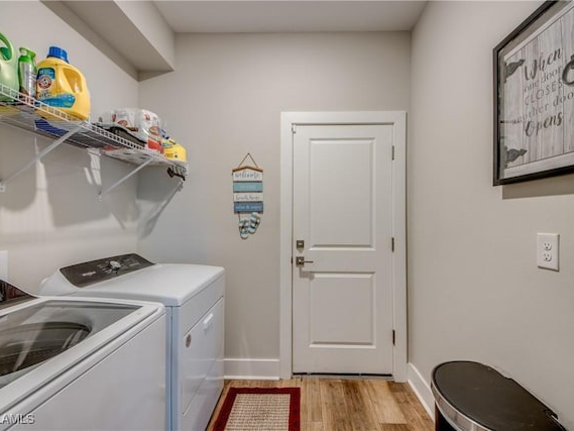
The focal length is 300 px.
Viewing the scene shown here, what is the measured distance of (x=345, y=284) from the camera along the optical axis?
2281 mm

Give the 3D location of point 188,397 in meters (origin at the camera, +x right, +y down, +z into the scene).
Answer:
(-0.47, 0.86, 1.42)

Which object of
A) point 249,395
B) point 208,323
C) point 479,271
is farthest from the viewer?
point 249,395

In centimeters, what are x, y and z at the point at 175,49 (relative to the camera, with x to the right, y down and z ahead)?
(-86, -127, 231)

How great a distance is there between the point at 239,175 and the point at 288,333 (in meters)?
1.26

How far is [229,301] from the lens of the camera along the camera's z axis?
7.61 ft

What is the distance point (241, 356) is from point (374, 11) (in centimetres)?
266

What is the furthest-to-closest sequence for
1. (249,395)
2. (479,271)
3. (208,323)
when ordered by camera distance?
1. (249,395)
2. (208,323)
3. (479,271)

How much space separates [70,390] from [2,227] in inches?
36.7

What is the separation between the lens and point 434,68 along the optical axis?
187 cm

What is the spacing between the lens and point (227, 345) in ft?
7.60

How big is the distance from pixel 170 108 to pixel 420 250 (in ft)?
6.95

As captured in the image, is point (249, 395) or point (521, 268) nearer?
point (521, 268)

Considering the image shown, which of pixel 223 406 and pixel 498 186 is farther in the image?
pixel 223 406

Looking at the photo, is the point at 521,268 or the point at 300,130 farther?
the point at 300,130

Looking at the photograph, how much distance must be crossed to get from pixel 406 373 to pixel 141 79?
3.01m

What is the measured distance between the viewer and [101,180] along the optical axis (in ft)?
6.14

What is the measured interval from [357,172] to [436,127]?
24.0 inches

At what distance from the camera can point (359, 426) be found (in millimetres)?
1777

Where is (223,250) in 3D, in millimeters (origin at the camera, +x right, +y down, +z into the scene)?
(-488, 271, 2307)

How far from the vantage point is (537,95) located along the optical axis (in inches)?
40.3

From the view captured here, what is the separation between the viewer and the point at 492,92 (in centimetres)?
129

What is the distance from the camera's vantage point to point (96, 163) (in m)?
1.82
